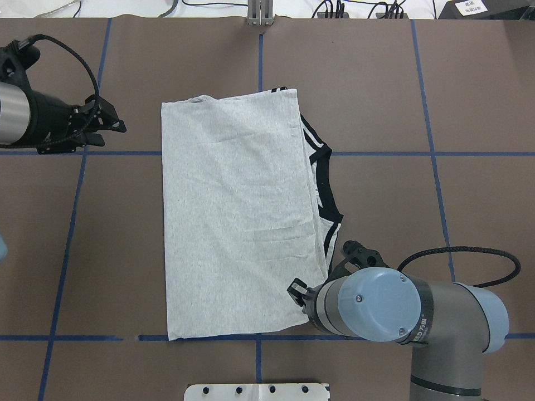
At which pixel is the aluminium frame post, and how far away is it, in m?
(259, 12), 0.993 m
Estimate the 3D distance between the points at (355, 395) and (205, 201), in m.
0.486
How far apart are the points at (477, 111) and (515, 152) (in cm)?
13.0
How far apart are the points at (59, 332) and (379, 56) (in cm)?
96.2
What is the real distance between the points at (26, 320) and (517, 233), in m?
1.025
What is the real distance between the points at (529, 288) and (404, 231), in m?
0.269
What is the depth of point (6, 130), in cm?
47.1
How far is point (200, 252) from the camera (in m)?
0.811
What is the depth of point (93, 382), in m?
0.723
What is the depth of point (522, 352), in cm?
75.9
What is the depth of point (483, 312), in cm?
43.6
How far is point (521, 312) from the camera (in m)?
0.787
